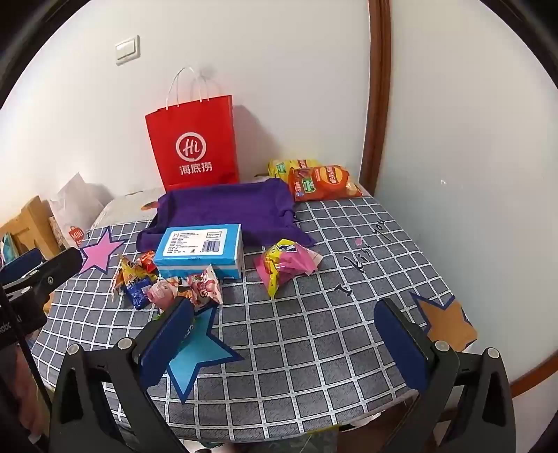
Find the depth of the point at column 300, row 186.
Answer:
54.2 cm or so.
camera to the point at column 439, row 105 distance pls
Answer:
35.5 cm or so.
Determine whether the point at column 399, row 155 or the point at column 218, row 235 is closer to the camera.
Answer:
The point at column 218, row 235 is in front.
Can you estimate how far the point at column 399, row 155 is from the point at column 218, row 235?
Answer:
roughly 59.3 cm
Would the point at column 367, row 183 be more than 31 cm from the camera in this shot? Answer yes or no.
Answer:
Yes
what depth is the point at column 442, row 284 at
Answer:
The point at column 442, row 284 sits about 33.6 cm away.
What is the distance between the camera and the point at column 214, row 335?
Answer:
Looks like 28.1 cm.
